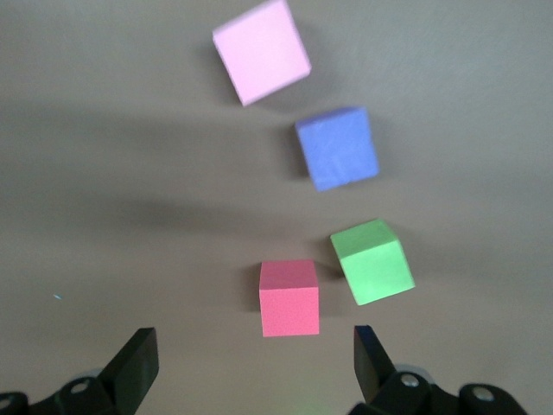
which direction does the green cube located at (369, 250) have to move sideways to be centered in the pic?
left
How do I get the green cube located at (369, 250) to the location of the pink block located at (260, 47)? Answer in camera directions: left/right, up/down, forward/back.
left 102 millimetres; up 168 millimetres; back 59 millimetres
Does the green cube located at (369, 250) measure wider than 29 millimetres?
yes
